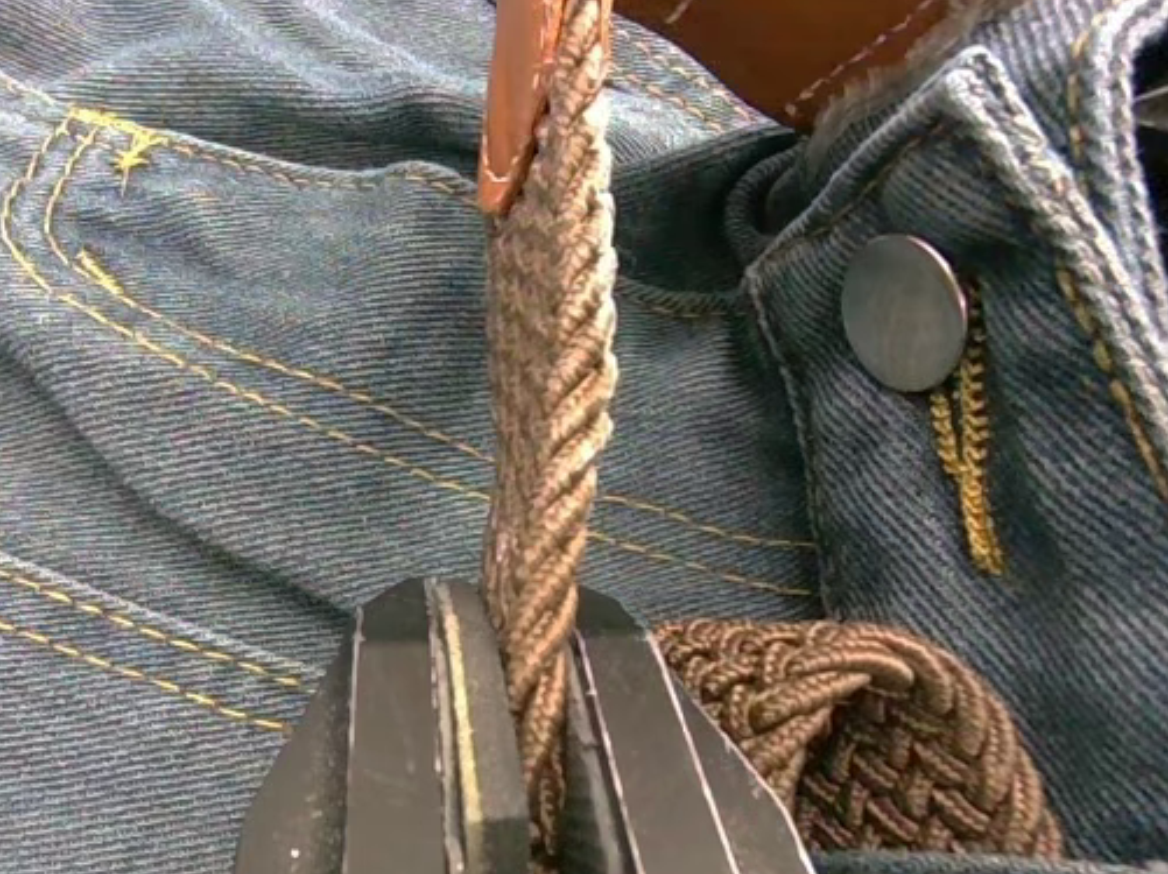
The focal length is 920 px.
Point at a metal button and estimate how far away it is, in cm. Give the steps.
Pixel: (903, 290)
Endpoints: (904, 236), (904, 390)
Size in pixels = 390 - 236 = 154 px
True size ~ 1.5 cm
Distance from the camera = focal length * true size / size in pixels = 920 * 1.5 / 154 = 9.0 cm
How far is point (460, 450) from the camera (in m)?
0.109
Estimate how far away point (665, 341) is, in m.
0.119
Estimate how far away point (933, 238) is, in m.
0.089
